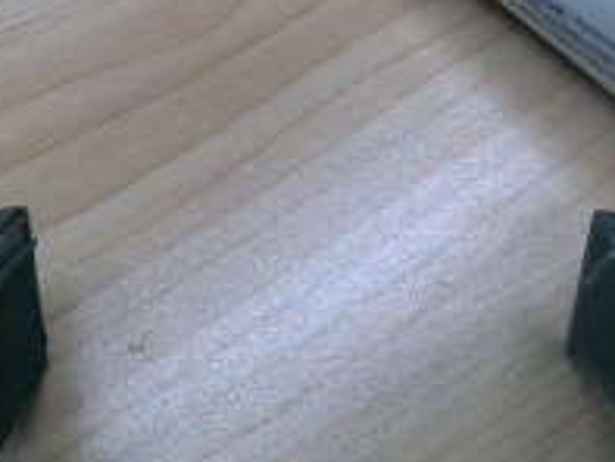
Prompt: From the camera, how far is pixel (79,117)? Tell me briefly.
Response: Roughly 0.121m from the viewpoint.

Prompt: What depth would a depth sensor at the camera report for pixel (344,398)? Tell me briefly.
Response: I'd estimate 0.102m.

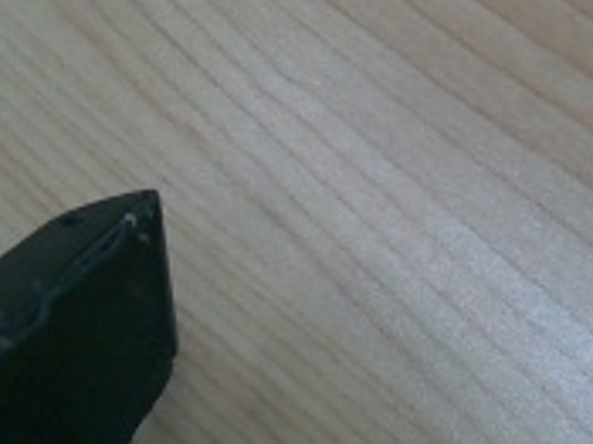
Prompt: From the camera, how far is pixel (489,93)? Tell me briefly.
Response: Roughly 0.122m from the viewpoint.

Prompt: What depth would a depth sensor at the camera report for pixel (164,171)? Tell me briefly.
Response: I'd estimate 0.132m.

